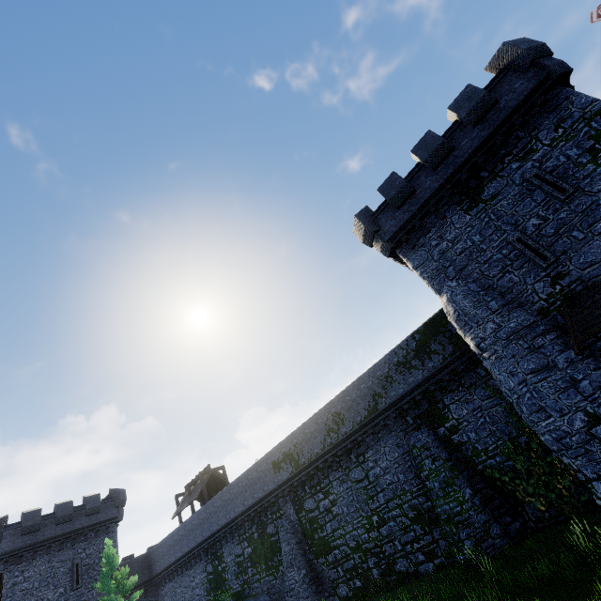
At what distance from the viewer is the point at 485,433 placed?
50.8ft

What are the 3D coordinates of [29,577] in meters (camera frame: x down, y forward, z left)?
(24.99, 27.16, 24.48)

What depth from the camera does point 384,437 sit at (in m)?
19.0

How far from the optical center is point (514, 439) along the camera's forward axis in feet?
48.1

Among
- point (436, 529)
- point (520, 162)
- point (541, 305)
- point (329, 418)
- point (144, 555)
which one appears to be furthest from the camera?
point (144, 555)

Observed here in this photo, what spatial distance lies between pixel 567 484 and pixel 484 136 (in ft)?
53.0

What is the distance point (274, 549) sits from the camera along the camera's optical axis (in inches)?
920

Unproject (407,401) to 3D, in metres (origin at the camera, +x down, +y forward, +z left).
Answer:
(6.05, 18.00, -6.38)

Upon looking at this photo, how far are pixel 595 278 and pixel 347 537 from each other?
19.9m

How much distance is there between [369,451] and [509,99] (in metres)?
20.6

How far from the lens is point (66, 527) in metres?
30.4

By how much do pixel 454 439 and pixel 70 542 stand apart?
3829 cm

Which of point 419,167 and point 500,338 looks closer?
point 500,338

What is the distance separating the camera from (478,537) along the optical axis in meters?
13.4

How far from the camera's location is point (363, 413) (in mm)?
19656

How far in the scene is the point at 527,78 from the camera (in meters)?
13.6

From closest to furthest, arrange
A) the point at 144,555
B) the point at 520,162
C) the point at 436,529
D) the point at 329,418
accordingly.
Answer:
1. the point at 520,162
2. the point at 436,529
3. the point at 329,418
4. the point at 144,555

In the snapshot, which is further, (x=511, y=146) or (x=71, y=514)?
(x=71, y=514)

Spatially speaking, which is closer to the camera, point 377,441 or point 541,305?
point 541,305

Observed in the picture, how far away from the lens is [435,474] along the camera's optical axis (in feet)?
50.9

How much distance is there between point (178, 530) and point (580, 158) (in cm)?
4315

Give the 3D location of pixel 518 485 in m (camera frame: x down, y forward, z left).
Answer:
(8.75, 14.25, -10.35)

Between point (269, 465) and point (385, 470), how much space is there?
33.3 feet
